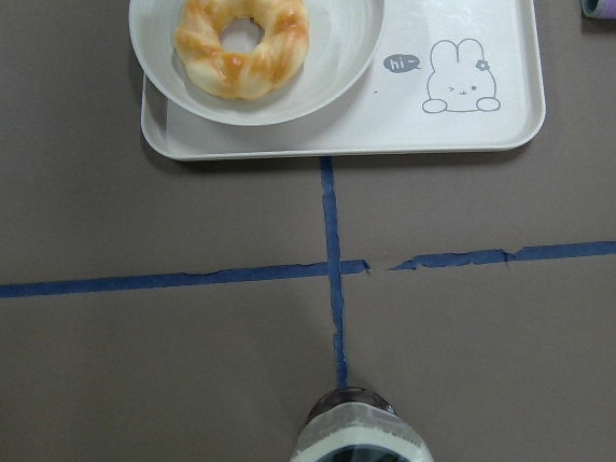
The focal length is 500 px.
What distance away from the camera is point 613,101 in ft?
1.25

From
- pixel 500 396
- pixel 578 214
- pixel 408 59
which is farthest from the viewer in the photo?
pixel 408 59

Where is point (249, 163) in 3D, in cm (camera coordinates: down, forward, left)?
(-5.3, 39.1, 4.6)

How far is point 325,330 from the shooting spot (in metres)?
0.36

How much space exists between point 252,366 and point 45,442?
0.512 ft

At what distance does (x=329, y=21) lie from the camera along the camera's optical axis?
0.41 metres

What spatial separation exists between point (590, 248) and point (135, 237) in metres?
0.34

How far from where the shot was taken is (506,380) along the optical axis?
0.34 metres

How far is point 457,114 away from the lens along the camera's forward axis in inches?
15.22

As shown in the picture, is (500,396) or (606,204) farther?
(606,204)

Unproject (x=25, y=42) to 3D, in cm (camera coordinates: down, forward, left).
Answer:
(-15.9, 42.8, 23.8)

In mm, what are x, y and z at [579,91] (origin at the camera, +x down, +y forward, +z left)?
(-110, 385, -213)

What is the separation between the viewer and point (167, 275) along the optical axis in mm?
376

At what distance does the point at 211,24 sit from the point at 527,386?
354mm

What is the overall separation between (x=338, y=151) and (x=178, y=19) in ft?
0.56

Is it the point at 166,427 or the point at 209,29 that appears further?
the point at 209,29

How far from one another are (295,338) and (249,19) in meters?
0.25

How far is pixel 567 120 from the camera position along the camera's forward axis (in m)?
0.38

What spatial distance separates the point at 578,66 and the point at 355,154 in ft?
0.63

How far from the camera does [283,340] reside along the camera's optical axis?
36.0cm

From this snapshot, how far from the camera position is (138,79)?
413 millimetres

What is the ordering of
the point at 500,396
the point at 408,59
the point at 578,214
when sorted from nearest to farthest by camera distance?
the point at 500,396 → the point at 578,214 → the point at 408,59

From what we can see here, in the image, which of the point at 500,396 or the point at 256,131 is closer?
the point at 500,396
